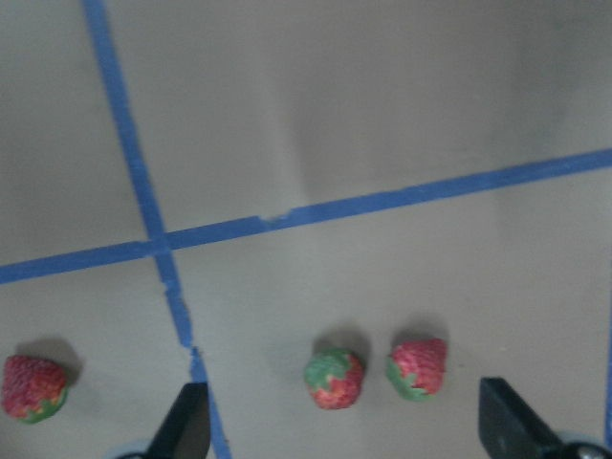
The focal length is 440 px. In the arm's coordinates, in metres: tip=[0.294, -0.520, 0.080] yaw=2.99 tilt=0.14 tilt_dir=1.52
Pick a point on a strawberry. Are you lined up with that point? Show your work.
Strawberry: at (34, 391)
Spot straight below the gripper: (328, 297)
Error right in the image ≈ -0.156 m
Error up in the image ≈ -0.039 m
Image right, in the arm's axes = (cos(yaw), sin(yaw)) = (cos(2.99), sin(2.99)) = (-0.989, 0.151)
Image up, in the arm's axes = (-sin(yaw), cos(yaw)) = (-0.151, -0.989)
Move = error right × image right + error up × image up = -0.156 × (-0.989, 0.151) + (-0.039) × (-0.151, -0.989) = (0.160, 0.015) m
Target = tip + move = (0.294, -0.520) + (0.160, 0.015) = (0.454, -0.505) m
Length of the move = √(0.160² + 0.015²) = 0.161 m
Lined up (within 0.02 m)? 0.161 ≥ 0.02, so no
